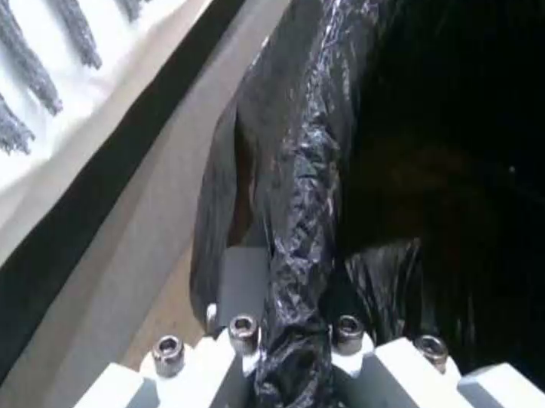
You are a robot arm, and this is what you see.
viewer distance to the point at <260, 103>: 14.3 centimetres
more remote of the point at <282, 309> and the point at <135, 151>: The point at <135, 151>
distance from the point at <282, 309> to the point at <117, 25>: 29.9 centimetres
straight-line distance the point at <104, 161> to the point at <93, 346>: 17.7 centimetres
the point at <37, 276> camera depth: 33.3 centimetres
3D distance between the point at <37, 276> and the point at <260, 103>: 29.7 centimetres
